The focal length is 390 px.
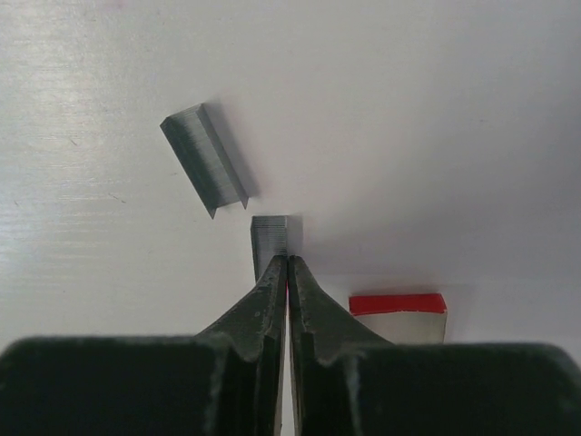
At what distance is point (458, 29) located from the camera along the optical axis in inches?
4.12

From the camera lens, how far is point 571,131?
12.0cm

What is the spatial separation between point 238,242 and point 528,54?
10.9 centimetres

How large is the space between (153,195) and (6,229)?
0.061 meters

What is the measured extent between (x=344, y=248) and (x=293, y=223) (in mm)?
22

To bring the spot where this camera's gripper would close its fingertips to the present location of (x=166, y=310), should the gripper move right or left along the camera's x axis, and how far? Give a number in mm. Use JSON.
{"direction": "left", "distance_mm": 52}

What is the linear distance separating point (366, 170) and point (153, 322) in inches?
4.48

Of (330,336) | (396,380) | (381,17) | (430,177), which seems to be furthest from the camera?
(430,177)

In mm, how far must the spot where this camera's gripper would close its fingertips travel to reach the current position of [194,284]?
40

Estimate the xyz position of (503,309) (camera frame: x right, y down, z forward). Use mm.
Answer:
(89, 38, 162)

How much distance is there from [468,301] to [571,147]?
7.0cm

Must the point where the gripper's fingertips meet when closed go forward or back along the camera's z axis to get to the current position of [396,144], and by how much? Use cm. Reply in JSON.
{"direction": "back", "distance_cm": 2.6}

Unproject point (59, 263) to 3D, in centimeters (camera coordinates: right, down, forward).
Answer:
(-9.2, 1.8, 15.4)

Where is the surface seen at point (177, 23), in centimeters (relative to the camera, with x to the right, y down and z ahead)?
(-3.1, -5.3, 10.6)

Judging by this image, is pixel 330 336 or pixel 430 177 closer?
pixel 330 336

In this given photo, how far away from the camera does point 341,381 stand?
3.4 cm

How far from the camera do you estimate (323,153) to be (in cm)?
12.6

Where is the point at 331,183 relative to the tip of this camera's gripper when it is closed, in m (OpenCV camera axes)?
(0.015, -0.029, -0.018)

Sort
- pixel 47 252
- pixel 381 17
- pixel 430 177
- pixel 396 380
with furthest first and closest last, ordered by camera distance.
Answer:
1. pixel 47 252
2. pixel 430 177
3. pixel 381 17
4. pixel 396 380

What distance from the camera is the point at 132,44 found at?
0.357ft

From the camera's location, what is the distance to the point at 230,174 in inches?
5.01

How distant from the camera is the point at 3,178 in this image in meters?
0.134

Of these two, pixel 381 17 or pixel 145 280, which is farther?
pixel 145 280

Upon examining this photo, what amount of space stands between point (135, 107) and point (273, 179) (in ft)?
0.158

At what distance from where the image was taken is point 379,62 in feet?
0.360

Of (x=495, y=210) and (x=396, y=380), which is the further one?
(x=495, y=210)

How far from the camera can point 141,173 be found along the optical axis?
0.430 feet
